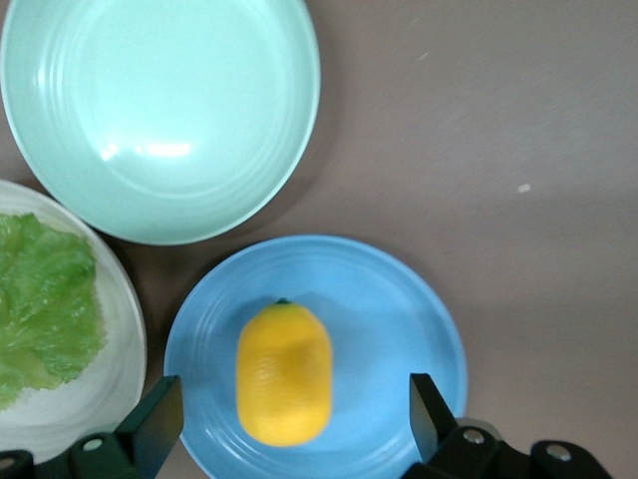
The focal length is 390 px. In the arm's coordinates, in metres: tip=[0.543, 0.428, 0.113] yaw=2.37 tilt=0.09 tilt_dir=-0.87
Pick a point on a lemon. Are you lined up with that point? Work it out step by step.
Lemon: at (284, 373)
Where the gripper would land: (312, 327)
Gap right in the image ≈ -0.014 m
Gap up in the image ≈ -0.021 m
Image right, in the arm's axes = (cos(yaw), sin(yaw)) = (cos(2.37), sin(2.37)) = (-0.717, 0.697)
Image up, in the arm's axes = (-sin(yaw), cos(yaw)) = (-0.697, -0.717)
Move = gap right × image right + gap up × image up = -0.014 × (-0.717, 0.697) + (-0.021) × (-0.697, -0.717) = (0.025, 0.005) m
Target = tip + move = (0.543, 0.428) + (0.025, 0.005) = (0.568, 0.433) m
Length of the move = √(0.025² + 0.005²) = 0.025 m
Lined up (within 0.02 m)? 0.025 ≥ 0.02, so no
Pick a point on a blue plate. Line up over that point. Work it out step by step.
Blue plate: at (399, 309)
Where the gripper would land: (312, 327)
Gap right in the image ≈ 0.055 m
Gap up in the image ≈ 0.003 m
Image right, in the arm's axes = (cos(yaw), sin(yaw)) = (cos(2.37), sin(2.37)) = (-0.717, 0.697)
Image up, in the arm's axes = (-sin(yaw), cos(yaw)) = (-0.697, -0.717)
Move = gap right × image right + gap up × image up = 0.055 × (-0.717, 0.697) + 0.003 × (-0.697, -0.717) = (-0.042, 0.036) m
Target = tip + move = (0.543, 0.428) + (-0.042, 0.036) = (0.501, 0.464) m
Length of the move = √((-0.042)² + 0.036²) = 0.055 m
Lined up before moving (within 0.02 m)? 0.055 ≥ 0.02, so no
